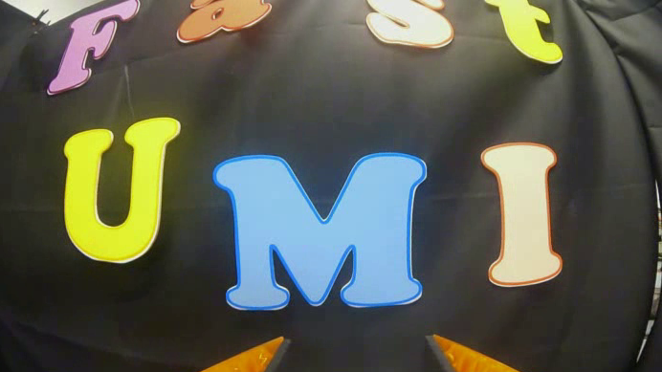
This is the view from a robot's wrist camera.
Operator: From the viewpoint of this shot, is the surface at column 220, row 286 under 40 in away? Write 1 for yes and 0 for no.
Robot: 1
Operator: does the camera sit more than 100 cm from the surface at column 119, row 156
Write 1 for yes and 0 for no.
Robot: 0
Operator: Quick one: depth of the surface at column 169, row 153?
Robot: 51.2 cm.
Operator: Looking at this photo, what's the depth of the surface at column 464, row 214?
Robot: 49.4 cm.
